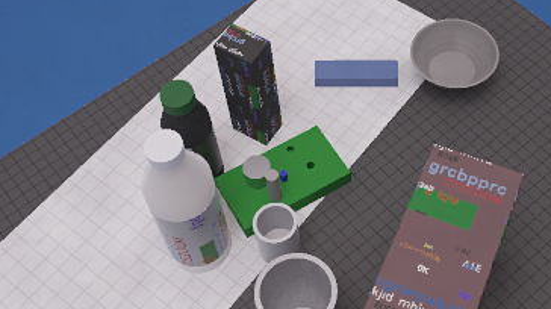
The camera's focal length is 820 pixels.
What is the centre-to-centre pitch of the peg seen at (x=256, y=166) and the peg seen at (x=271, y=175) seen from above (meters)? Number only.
0.03
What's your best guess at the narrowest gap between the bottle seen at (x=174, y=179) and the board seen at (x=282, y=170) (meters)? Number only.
0.01
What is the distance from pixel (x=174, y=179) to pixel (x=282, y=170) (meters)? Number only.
0.16
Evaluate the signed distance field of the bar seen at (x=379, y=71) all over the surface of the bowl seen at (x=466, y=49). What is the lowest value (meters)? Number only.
0.02
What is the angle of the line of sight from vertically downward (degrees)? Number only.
32
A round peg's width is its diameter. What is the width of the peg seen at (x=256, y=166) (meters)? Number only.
0.03
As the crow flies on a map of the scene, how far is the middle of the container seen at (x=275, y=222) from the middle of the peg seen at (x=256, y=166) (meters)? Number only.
0.07
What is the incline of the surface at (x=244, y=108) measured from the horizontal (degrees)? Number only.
90
